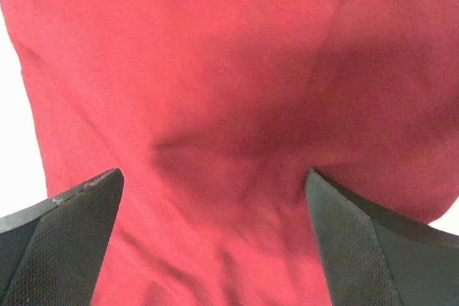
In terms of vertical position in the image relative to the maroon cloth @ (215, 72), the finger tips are further down.
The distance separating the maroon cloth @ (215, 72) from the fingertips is 5 cm.
